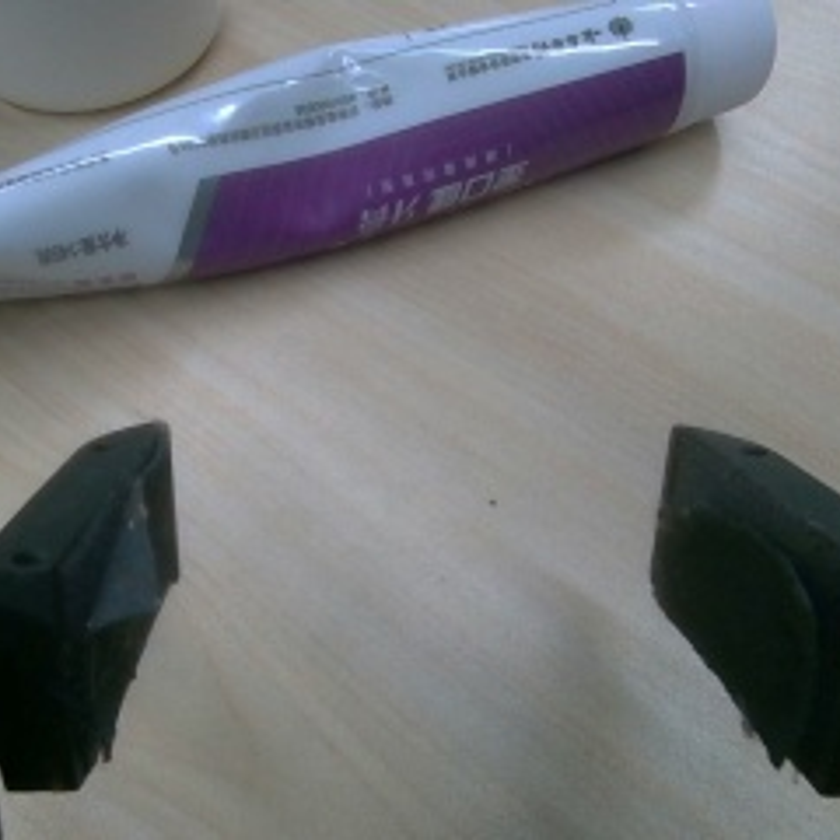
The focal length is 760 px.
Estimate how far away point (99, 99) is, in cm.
18.4
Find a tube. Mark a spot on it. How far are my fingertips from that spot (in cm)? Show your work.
Where the fingertips would meet: at (405, 464), depth ≈ 11.2 cm
Tube: at (306, 148), depth ≈ 14.6 cm
Forward = object depth - fingertip depth = 14.6 - 11.2 = 3.4 cm
Right of the fingertips ≈ -1.6 cm
Down from the fingertips ≈ -5.9 cm
Straight-line distance = sqrt(forward^2 + right^2 + down^2) = sqrt(3.4^2 + (-1.6)^2 + (-5.9)^2) = 7.0 cm
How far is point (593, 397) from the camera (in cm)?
14.5
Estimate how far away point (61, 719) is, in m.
0.066
